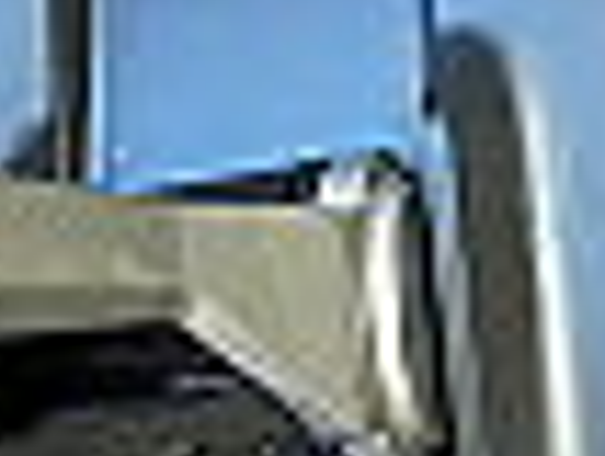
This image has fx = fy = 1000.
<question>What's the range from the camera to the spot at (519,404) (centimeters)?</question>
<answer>39.5 cm, roughly.</answer>
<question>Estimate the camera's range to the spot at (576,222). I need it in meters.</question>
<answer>0.401 m from the camera.</answer>
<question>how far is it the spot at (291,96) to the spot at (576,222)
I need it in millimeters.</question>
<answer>Approximately 155 mm.</answer>
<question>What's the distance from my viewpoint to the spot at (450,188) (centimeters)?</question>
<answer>About 38.8 cm.</answer>
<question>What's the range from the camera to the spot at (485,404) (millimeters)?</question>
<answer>Maybe 396 mm.</answer>
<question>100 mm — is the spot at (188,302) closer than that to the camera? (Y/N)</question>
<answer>N</answer>
